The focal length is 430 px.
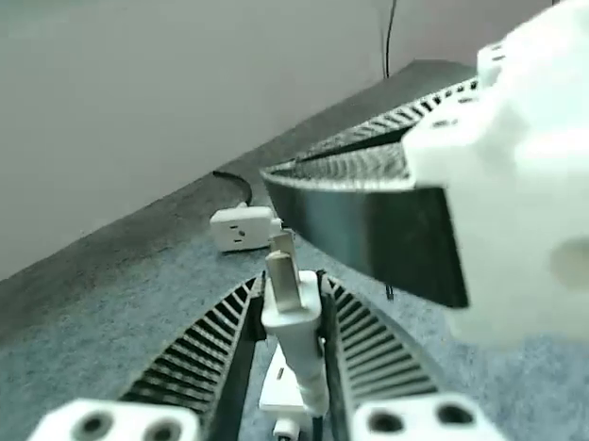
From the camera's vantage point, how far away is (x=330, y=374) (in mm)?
90

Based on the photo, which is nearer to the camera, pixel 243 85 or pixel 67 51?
pixel 67 51

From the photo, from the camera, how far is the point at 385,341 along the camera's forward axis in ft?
0.31

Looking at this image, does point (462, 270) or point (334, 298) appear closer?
point (462, 270)

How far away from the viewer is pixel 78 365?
281 millimetres

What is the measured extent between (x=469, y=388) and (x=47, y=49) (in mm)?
418

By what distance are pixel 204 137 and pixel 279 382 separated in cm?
35.3

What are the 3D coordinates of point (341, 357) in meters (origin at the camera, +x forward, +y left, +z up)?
(0.091, -0.010, -0.029)

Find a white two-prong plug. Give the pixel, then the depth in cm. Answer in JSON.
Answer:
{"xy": [291, 308], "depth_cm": 11.1}

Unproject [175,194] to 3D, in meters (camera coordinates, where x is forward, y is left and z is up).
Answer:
(0.508, 0.142, 0.031)

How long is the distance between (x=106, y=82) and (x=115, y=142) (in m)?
0.06

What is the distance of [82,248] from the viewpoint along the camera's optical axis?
43.0 cm

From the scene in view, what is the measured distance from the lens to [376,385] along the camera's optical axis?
82mm

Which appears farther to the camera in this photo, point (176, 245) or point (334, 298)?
point (176, 245)

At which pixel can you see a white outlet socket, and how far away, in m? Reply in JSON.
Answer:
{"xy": [241, 229], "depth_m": 0.349}

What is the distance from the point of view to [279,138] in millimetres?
580

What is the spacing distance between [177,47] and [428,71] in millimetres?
444

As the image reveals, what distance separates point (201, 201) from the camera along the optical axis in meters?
0.48

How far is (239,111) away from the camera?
0.52m
